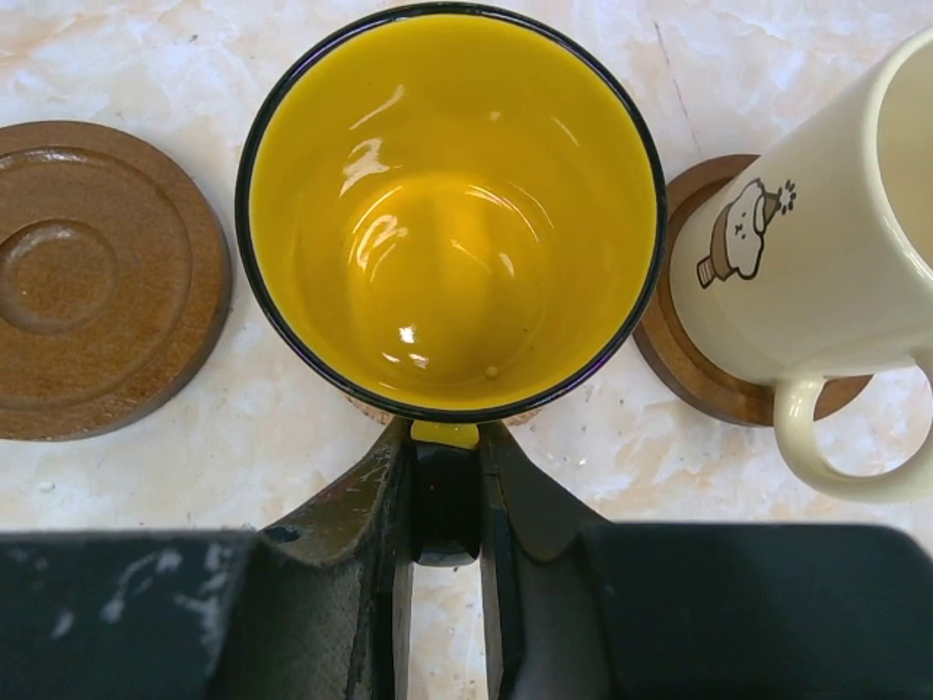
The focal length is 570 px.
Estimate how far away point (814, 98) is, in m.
0.25
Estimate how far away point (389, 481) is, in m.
0.10
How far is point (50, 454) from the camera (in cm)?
18.6
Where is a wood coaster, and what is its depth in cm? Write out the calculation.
Position in the image: (114, 261)
Edges: (115, 130), (115, 428)
Size in pixels = 428 - 130 = 298 px
True size ≈ 10.3 cm
Distance = focal length * true size / size in pixels = 570 * 10.3 / 298 = 19.7 cm
